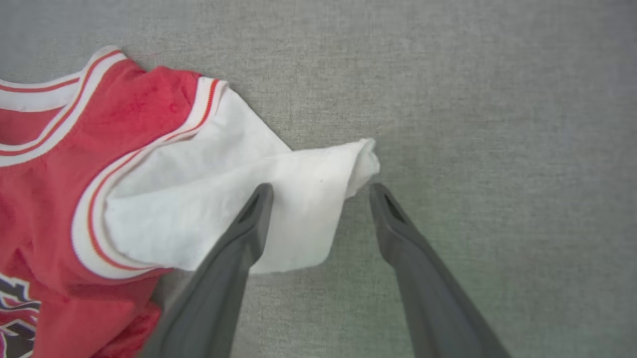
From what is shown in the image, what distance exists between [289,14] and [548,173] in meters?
0.16

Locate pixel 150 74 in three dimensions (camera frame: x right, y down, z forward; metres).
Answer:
(-0.097, -0.059, 0.139)

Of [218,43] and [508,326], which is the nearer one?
[508,326]

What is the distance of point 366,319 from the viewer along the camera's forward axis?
0.409ft

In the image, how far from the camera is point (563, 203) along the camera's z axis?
115mm

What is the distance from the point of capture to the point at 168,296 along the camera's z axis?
138mm

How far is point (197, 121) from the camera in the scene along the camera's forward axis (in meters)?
0.13

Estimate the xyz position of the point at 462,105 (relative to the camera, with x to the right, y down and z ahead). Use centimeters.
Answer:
(7.5, -3.6, 12.4)

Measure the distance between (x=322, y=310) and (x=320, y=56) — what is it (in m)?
0.14

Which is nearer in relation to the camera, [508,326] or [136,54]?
[508,326]

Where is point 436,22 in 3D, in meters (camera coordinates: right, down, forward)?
(0.065, -0.084, 0.129)

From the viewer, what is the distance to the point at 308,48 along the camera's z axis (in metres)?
0.14

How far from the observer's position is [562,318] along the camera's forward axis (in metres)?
0.11

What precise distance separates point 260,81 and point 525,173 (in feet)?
0.49

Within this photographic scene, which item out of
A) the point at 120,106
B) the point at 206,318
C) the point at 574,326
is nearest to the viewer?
the point at 206,318

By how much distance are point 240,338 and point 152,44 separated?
0.616ft

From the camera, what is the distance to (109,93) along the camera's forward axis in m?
0.14

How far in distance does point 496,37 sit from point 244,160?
0.15 m

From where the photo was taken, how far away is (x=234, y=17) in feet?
0.48

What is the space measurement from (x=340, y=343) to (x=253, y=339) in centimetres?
4.8

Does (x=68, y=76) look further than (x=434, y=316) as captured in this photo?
Yes

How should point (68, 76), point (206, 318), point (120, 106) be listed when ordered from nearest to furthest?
point (206, 318)
point (120, 106)
point (68, 76)

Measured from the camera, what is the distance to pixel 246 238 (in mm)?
79
